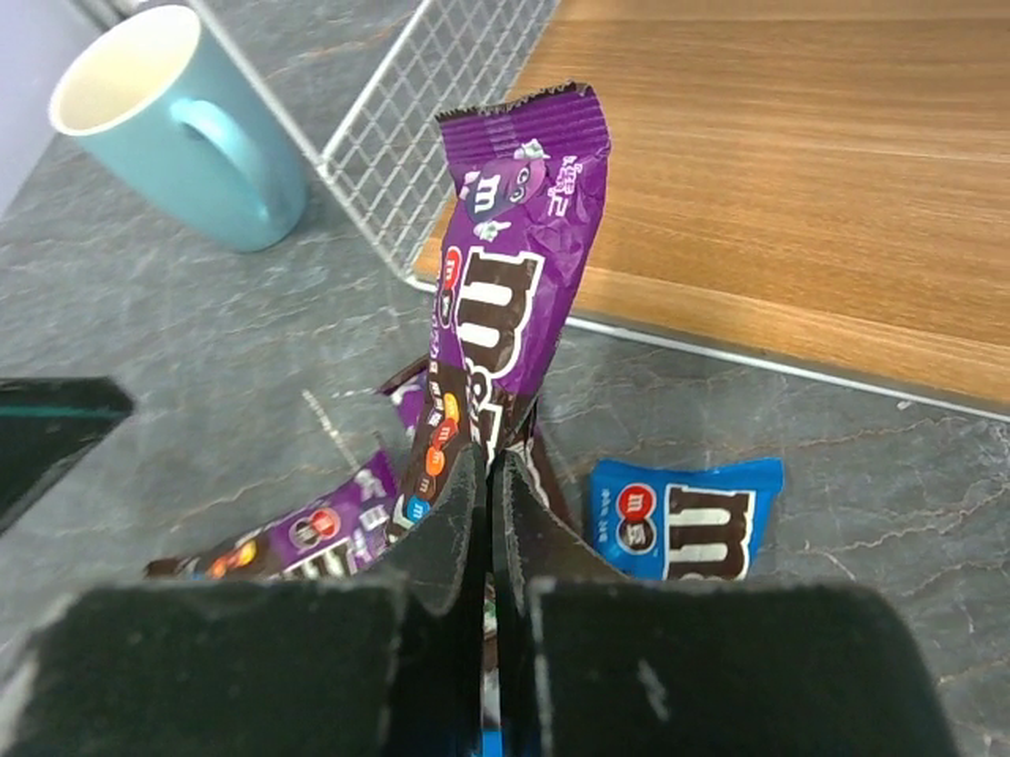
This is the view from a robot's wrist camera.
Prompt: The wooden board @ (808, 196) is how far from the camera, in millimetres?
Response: The wooden board @ (808, 196) sits about 240 mm away.

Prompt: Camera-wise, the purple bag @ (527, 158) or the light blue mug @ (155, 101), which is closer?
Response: The purple bag is in front.

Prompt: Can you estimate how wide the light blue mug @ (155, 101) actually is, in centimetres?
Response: Approximately 7.6 cm.

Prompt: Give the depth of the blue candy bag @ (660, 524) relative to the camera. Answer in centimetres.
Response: Depth: 20.0 cm.

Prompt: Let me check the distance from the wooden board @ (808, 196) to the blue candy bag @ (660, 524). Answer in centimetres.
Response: It's about 14.4 cm.

